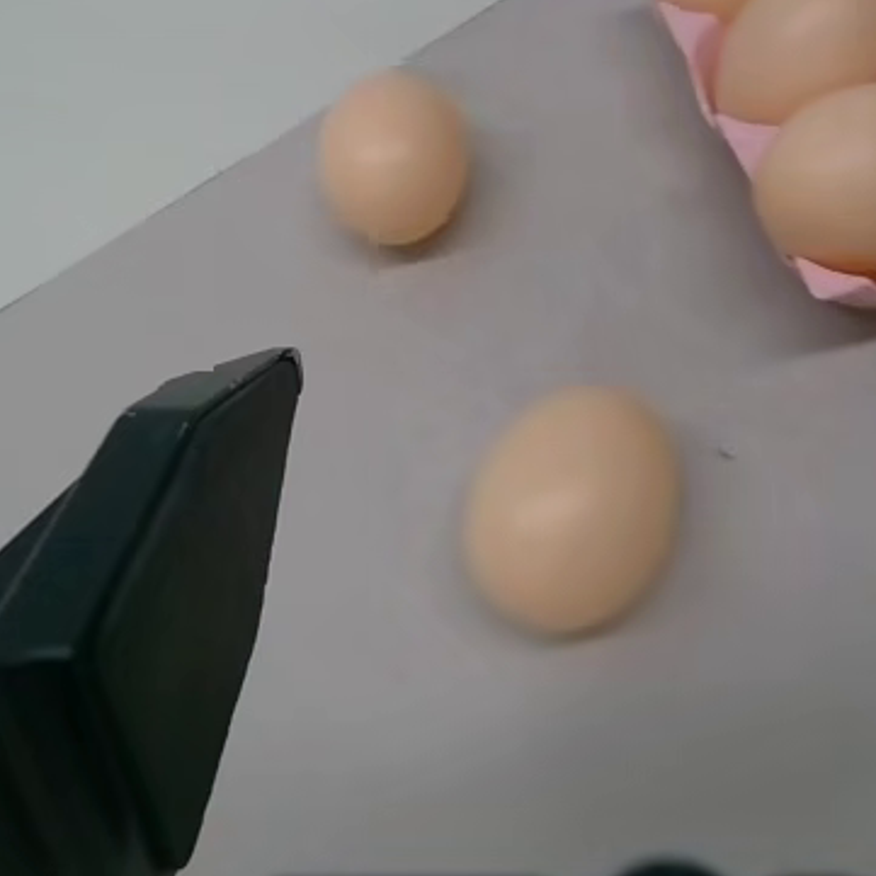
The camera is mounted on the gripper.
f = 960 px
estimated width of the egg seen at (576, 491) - 4.0 centimetres
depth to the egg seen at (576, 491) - 16.9 centimetres
